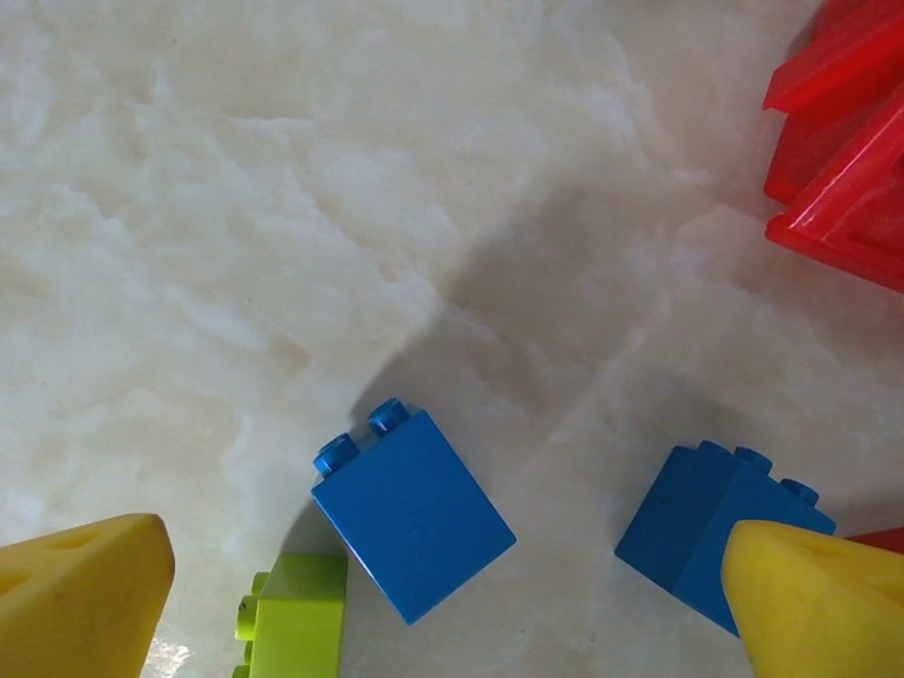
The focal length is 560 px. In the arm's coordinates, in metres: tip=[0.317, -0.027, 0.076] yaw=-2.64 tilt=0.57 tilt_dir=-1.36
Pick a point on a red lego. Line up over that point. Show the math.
Red lego: pixel (883, 537)
Where the gripper would land: (418, 506)
Offset right in the picture ≈ 0.152 m
Offset up in the picture ≈ -0.018 m
Picture right, in the arm's axes = (cos(yaw), sin(yaw)) = (cos(-2.64), sin(-2.64)) = (-0.877, -0.481)
Picture up, in the arm's axes = (-sin(yaw), cos(yaw)) = (0.481, -0.877)
Move = offset right × picture right + offset up × picture up = 0.152 × (-0.877, -0.481) + (-0.018) × (0.481, -0.877) = (-0.142, -0.057) m
Goal = tip + move = (0.317, -0.027) + (-0.142, -0.057) = (0.175, -0.084) m
Length of the move = √((-0.142)² + (-0.057)²) = 0.153 m
Lined up before the move (within 0.02 m)? 0.153 ≥ 0.02, so no
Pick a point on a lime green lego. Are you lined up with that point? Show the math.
Lime green lego: pixel (290, 617)
Where the gripper would land: (418, 506)
Offset right in the picture ≈ -0.028 m
Offset up in the picture ≈ -0.024 m
Picture right, in the arm's axes = (cos(yaw), sin(yaw)) = (cos(-2.64), sin(-2.64)) = (-0.877, -0.481)
Picture up, in the arm's axes = (-sin(yaw), cos(yaw)) = (0.481, -0.877)
Move = offset right × picture right + offset up × picture up = -0.028 × (-0.877, -0.481) + (-0.024) × (0.481, -0.877) = (0.013, 0.035) m
Goal = tip + move = (0.317, -0.027) + (0.013, 0.035) = (0.330, 0.008) m
Length of the move = √(0.013² + 0.035²) = 0.037 m
Lined up (within 0.02 m)? 0.037 ≥ 0.02, so no
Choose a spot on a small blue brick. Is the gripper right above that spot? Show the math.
Small blue brick: pixel (708, 488)
Where the gripper would land: (418, 506)
Offset right in the picture ≈ 0.077 m
Offset up in the picture ≈ 0.002 m
Picture right, in the arm's axes = (cos(yaw), sin(yaw)) = (cos(-2.64), sin(-2.64)) = (-0.877, -0.481)
Picture up, in the arm's axes = (-sin(yaw), cos(yaw)) = (0.481, -0.877)
Move = offset right × picture right + offset up × picture up = 0.077 × (-0.877, -0.481) + 0.002 × (0.481, -0.877) = (-0.067, -0.039) m
Goal = tip + move = (0.317, -0.027) + (-0.067, -0.039) = (0.250, -0.066) m
Length of the move = √((-0.067)² + (-0.039)²) = 0.078 m
Lined up (within 0.02 m)? 0.078 ≥ 0.02, so no
